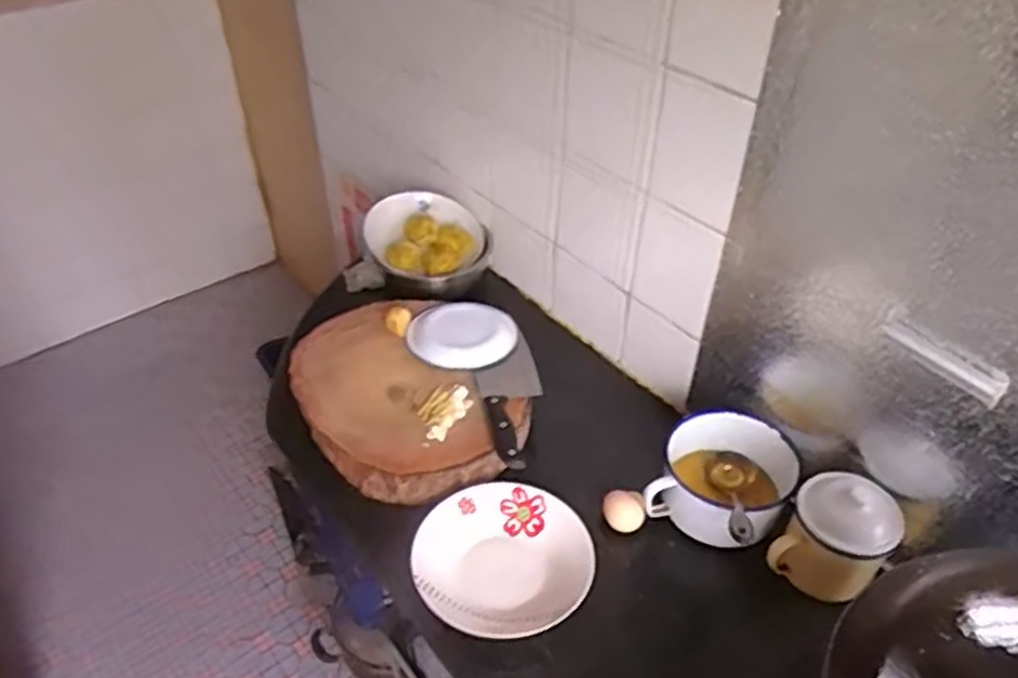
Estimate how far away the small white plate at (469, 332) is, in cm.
102.8
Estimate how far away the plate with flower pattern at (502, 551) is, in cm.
83.4
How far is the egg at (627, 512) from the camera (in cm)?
88.6
